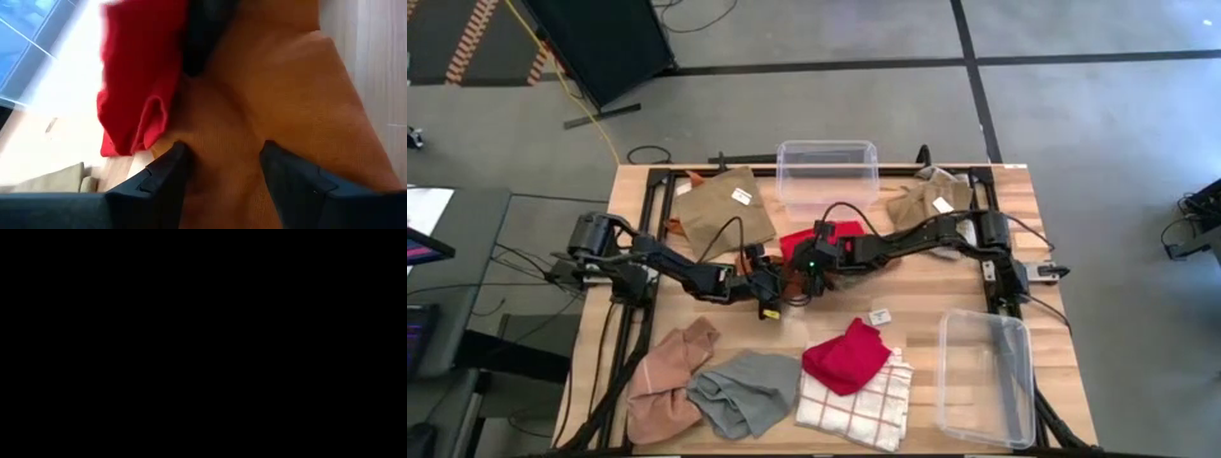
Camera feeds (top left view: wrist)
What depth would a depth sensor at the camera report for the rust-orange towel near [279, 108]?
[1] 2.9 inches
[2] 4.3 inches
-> [2]
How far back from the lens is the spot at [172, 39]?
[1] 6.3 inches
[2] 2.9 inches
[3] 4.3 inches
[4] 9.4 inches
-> [3]
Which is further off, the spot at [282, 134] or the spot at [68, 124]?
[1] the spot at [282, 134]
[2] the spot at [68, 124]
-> [2]
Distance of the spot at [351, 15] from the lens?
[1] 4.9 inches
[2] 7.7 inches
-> [1]
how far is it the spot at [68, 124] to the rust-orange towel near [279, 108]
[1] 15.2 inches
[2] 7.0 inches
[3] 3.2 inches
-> [2]
